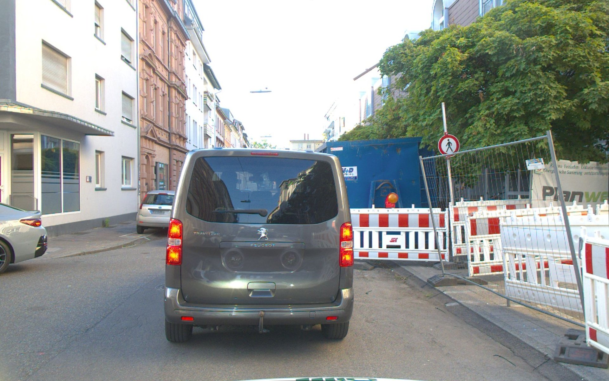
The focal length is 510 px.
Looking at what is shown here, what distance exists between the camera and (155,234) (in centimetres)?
1782

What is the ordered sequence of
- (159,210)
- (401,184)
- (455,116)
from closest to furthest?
(401,184), (455,116), (159,210)

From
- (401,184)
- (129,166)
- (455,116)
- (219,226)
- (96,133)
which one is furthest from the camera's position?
(129,166)

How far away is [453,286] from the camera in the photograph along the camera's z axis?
311 inches

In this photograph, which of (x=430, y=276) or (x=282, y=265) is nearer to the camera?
(x=282, y=265)

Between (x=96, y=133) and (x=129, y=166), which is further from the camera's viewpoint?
(x=129, y=166)

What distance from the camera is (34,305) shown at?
673cm

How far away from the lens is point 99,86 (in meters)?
20.7

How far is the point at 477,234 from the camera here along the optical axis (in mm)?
8189

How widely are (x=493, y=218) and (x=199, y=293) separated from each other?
16.9 ft

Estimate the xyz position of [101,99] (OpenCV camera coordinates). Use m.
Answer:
(-8.43, -3.41, 20.74)

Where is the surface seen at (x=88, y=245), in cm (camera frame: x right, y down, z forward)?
(-609, 152, 1412)

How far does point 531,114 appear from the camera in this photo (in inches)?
391

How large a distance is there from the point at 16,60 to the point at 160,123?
55.4 ft

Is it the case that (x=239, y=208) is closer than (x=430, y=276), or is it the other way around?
(x=239, y=208)

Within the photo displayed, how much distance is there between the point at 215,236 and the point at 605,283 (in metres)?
3.38

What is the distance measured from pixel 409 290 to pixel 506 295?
1599mm

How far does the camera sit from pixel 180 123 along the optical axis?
1399 inches

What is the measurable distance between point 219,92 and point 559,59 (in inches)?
2087

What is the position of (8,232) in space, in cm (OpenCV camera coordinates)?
(-532, 76, 905)

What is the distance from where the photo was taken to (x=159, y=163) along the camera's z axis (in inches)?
1181

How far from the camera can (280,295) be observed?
4658 mm

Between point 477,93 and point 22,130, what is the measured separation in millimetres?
12562
